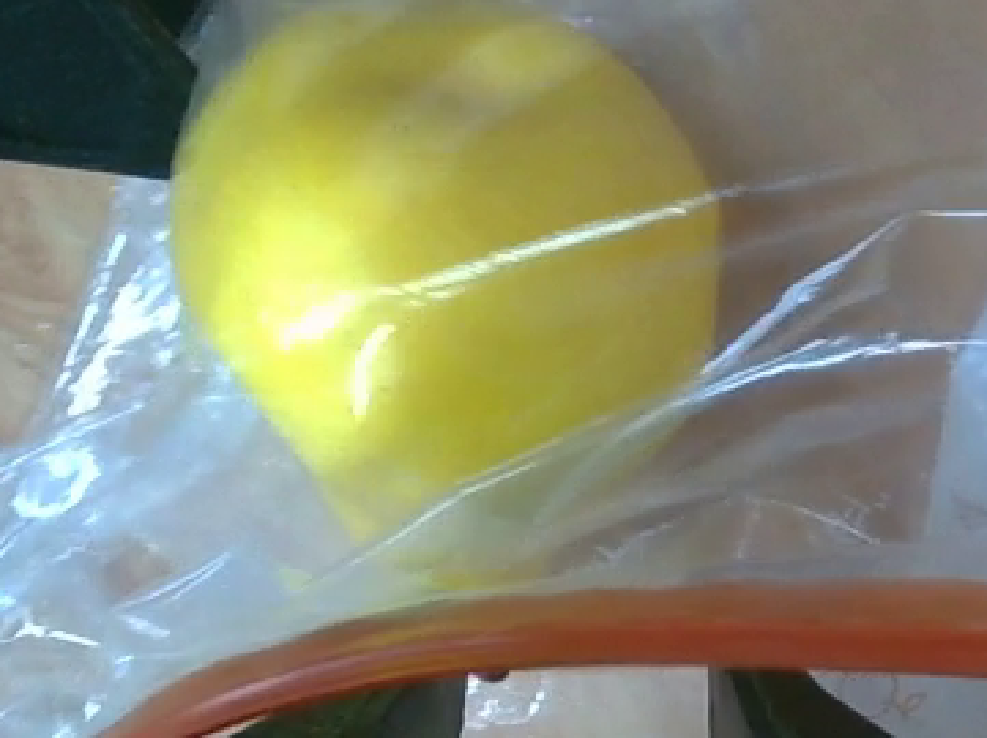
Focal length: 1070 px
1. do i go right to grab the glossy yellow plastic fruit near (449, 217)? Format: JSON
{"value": false}
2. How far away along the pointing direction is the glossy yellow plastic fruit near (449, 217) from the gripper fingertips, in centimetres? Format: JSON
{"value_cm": 3.2}
